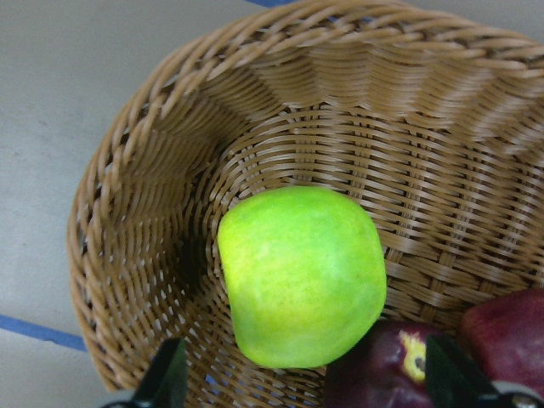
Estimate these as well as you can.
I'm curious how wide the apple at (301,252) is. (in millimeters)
73 mm
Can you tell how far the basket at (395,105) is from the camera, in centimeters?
21.1 cm
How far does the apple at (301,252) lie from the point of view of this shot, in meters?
0.164 m
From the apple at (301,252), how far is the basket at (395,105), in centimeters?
10.2 cm
